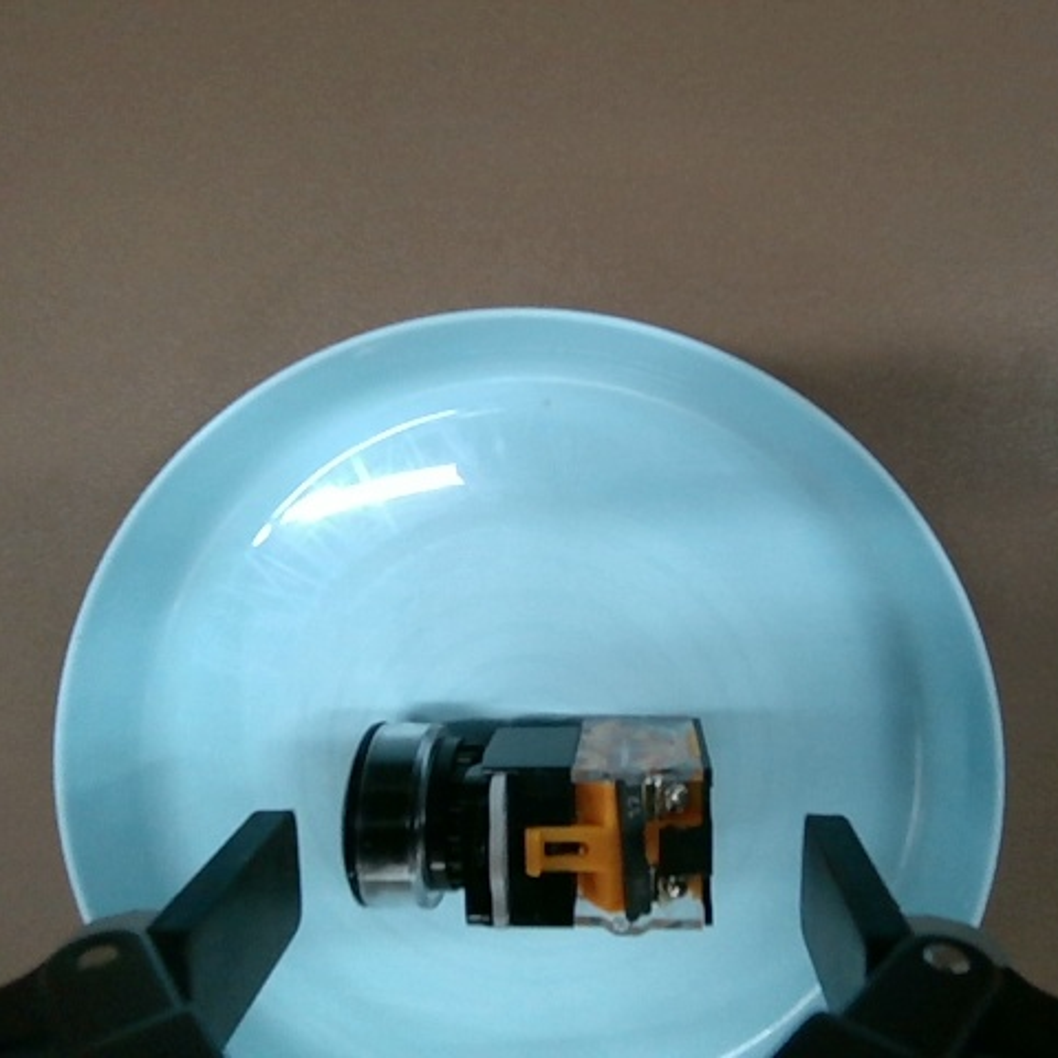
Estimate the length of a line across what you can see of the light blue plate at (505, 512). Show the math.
True size ≈ 17.8 cm
Edge pixels: (62, 684), (990, 684)
Size in pixels = 990 − 62 = 928 px
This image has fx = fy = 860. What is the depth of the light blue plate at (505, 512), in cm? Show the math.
Depth = focal length × true size ÷ size in pixels = 860 × 17.8 ÷ 928 = 16.5 cm
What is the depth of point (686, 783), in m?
0.151
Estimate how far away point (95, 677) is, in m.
0.168
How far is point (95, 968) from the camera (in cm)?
10.1
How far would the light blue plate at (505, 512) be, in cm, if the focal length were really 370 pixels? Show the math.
Depth = focal length × true size ÷ size in pixels = 370 × 17.8 ÷ 928 = 7.1 cm
